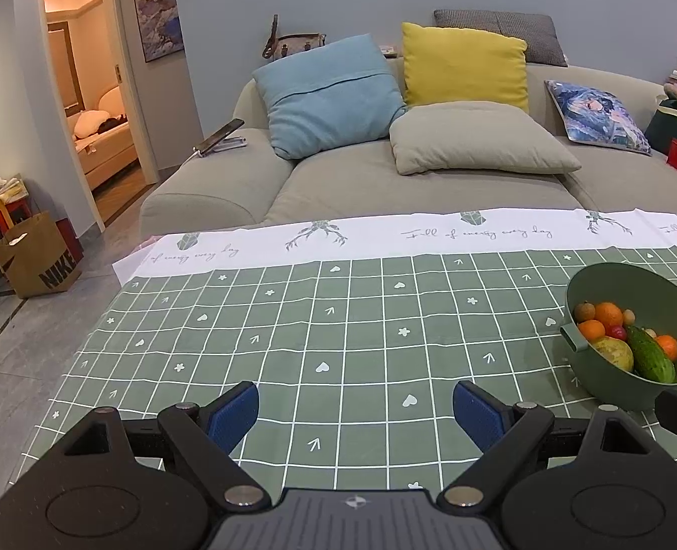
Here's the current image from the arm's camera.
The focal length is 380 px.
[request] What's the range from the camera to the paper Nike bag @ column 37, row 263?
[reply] 1400mm
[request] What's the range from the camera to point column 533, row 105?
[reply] 1119mm
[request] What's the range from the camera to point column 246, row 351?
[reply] 455mm
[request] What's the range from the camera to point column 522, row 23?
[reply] 1085mm
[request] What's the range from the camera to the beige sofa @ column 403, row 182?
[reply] 811mm
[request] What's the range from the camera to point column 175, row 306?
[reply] 555mm
